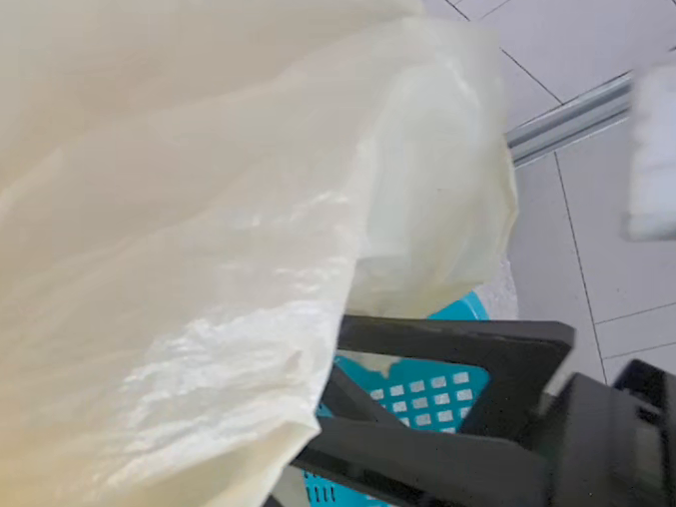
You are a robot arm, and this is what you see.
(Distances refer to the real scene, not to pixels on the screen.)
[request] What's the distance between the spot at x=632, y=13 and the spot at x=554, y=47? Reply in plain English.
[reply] Roughly 65 millimetres in a straight line.
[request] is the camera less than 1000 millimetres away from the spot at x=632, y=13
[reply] Yep.
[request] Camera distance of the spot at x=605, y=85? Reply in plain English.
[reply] Looks like 888 millimetres.
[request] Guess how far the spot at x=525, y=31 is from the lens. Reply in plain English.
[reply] Around 778 millimetres.
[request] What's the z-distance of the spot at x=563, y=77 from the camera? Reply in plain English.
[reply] It's 856 millimetres away.
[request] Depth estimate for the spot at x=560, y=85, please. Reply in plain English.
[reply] 870 millimetres or so.
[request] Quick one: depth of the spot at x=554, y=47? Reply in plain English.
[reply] I'd say 808 millimetres.
